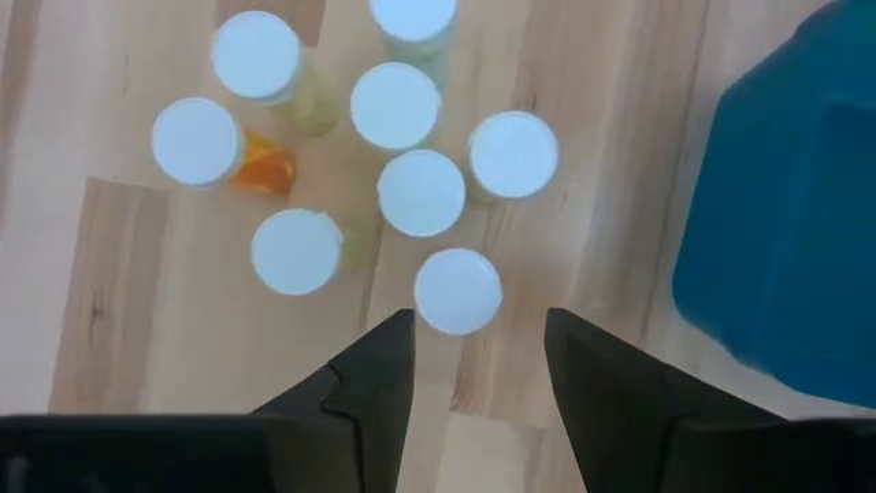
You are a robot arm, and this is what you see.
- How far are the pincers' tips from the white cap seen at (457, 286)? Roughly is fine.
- 1 in
